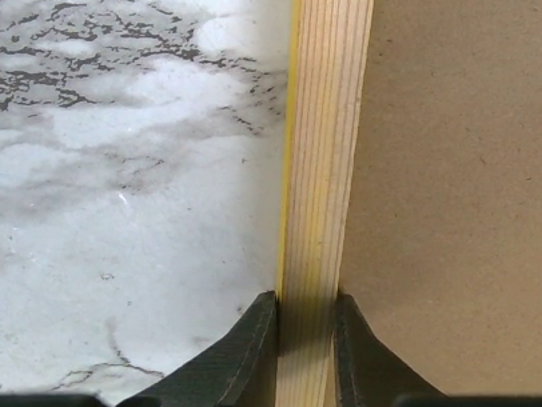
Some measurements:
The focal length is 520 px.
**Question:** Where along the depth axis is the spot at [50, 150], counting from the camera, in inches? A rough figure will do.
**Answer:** Around 5 in

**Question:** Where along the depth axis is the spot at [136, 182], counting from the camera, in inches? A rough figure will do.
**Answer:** Around 6 in

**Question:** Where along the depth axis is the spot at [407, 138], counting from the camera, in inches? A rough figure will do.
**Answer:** Around 5 in

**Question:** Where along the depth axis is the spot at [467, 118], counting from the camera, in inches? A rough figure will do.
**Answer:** Around 5 in

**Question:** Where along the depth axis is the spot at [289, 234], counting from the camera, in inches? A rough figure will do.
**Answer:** Around 5 in

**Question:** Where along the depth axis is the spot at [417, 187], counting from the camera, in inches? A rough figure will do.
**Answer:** Around 5 in

